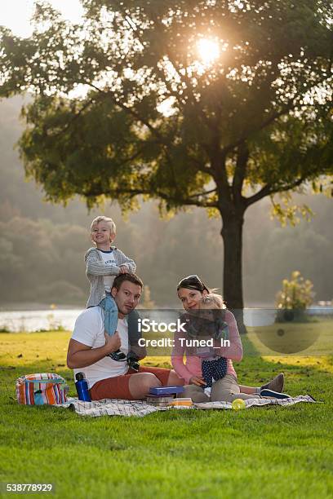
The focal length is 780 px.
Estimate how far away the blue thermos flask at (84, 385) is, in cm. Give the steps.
Edge pixels: (79, 372), (85, 402)
Physical size ~ 29.8 cm
Size in pixels = sqrt((85 - 79)**2 + (402 - 372)**2) = 31 px
Depth = focal length * physical size / size in pixels = 780 * 29.8 / 31 = 749.8 cm
